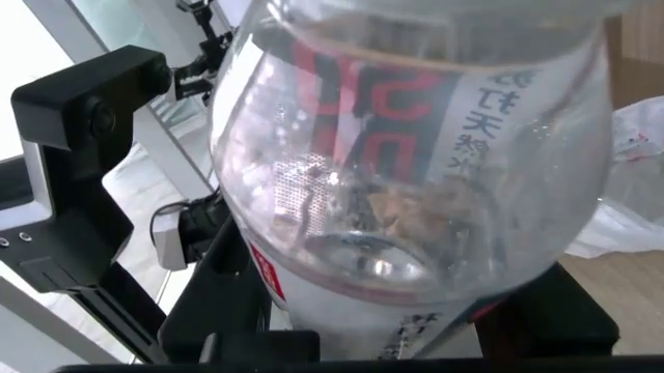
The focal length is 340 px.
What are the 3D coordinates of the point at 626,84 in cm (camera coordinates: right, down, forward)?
(65.0, -22.0, 73.8)

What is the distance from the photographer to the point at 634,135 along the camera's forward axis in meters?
0.544

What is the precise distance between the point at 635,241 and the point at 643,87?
53.7 centimetres

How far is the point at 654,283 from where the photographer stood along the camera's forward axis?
0.397 meters

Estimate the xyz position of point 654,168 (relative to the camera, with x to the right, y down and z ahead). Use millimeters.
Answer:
(504, -26, 523)

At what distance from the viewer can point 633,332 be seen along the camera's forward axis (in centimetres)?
36.7

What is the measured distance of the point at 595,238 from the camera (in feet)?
1.327

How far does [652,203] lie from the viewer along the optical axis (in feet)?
1.573

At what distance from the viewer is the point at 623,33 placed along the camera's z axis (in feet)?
2.448

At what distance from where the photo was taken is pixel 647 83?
0.708 metres

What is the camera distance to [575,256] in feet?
1.506

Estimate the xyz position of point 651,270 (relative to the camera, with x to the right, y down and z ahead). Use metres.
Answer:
(0.389, 0.104, 0.408)

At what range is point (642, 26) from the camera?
703 mm
